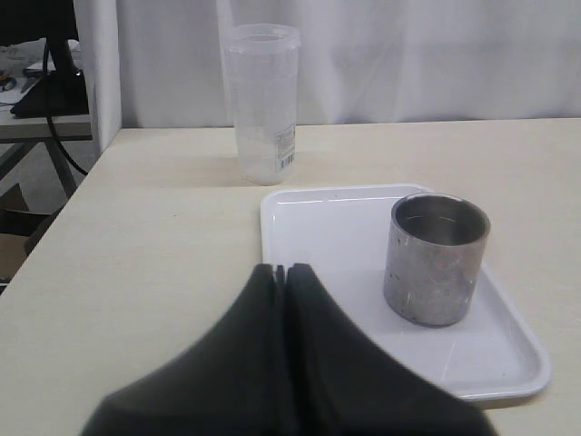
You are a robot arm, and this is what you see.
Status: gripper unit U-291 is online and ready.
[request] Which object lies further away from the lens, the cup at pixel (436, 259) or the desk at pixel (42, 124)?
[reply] desk
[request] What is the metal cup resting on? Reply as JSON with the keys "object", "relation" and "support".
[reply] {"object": "metal cup", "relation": "on", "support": "white tray"}
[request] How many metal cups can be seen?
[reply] There is one metal cup in view.
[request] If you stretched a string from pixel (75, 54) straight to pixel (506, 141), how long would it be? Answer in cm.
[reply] 68.2
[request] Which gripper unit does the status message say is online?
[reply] The status message says gripper unit U-291 is online.
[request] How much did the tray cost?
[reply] Can't tell from the photo.
